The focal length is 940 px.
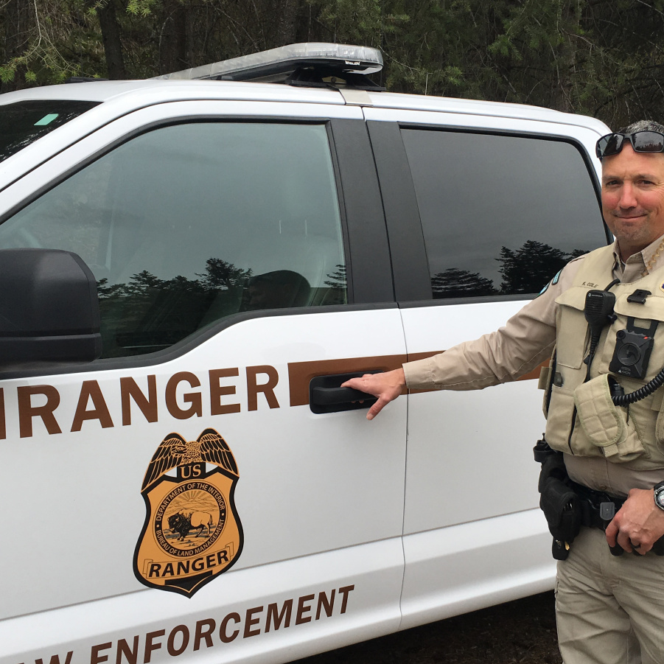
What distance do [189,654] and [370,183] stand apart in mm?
1360

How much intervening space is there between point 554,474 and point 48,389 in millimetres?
1236

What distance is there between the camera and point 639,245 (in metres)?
2.18

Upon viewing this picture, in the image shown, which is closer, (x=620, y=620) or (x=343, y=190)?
(x=620, y=620)

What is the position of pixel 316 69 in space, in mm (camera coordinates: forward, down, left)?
(2876, -805, 47)

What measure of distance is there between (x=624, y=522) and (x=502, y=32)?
6.59 meters

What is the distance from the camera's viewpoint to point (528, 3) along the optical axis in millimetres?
7110

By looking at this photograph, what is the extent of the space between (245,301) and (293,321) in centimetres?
14

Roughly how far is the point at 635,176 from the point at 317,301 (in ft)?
2.93

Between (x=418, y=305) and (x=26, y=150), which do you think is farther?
(x=418, y=305)

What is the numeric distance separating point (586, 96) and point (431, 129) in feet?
18.8

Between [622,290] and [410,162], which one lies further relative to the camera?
[410,162]

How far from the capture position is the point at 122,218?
2.31 m

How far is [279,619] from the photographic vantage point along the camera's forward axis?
2.44m

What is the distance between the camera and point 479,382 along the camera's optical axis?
254 cm

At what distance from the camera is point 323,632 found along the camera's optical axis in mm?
2513

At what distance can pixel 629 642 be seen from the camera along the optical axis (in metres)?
2.27

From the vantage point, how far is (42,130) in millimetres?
2279

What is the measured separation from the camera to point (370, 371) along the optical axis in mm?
2567

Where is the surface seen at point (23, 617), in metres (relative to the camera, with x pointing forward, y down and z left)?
(2.08, 0.63, 0.67)

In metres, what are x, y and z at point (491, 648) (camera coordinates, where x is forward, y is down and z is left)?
(3.61, 1.23, -0.62)
